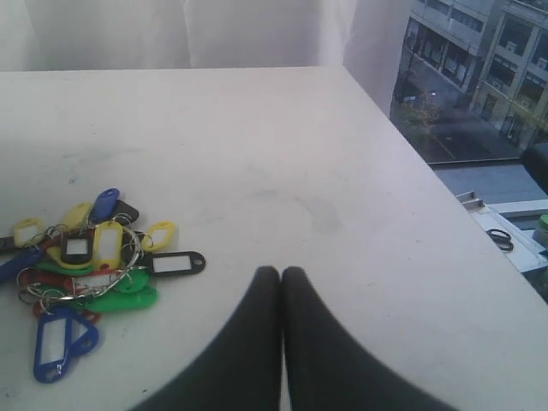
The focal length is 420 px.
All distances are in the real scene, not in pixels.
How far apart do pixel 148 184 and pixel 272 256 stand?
0.529 ft

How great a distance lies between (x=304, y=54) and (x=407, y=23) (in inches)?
7.84

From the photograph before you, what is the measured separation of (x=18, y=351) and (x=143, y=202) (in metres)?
0.167

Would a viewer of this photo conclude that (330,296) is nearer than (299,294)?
No

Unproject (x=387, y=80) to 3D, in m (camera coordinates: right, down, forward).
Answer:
(0.233, -0.216, 0.863)

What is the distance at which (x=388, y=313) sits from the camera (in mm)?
317

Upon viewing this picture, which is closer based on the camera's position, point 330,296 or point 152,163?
point 330,296

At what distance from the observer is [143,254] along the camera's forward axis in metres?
0.338

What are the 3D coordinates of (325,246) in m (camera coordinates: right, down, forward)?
(0.047, 0.053, 0.374)

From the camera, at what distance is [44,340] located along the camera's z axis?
11.08 inches

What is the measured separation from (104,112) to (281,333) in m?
0.531

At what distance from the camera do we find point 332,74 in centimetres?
73.5

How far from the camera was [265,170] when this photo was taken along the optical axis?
0.470m

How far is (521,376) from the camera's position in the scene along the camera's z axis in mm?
281

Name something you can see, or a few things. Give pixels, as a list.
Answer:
- tree (421, 116)
- pale ledge (514, 210)

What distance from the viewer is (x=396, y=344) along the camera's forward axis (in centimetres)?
29.6

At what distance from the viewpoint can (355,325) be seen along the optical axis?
1.007 feet

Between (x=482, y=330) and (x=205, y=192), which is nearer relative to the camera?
(x=482, y=330)
